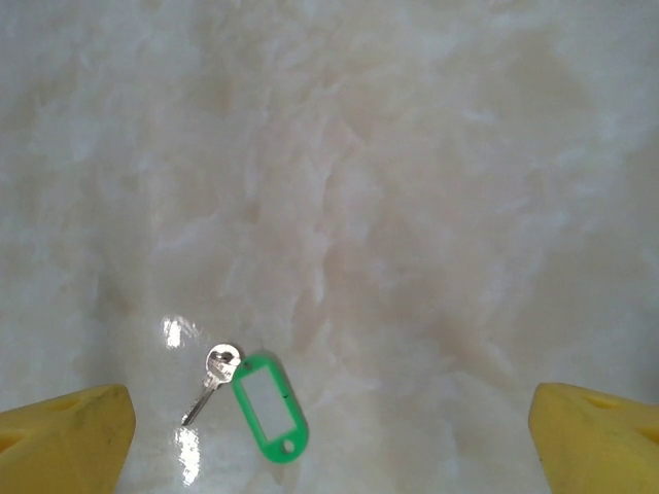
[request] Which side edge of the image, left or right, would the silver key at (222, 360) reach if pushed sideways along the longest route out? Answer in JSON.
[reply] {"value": "right"}
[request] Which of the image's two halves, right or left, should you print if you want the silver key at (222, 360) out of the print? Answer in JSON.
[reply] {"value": "right"}
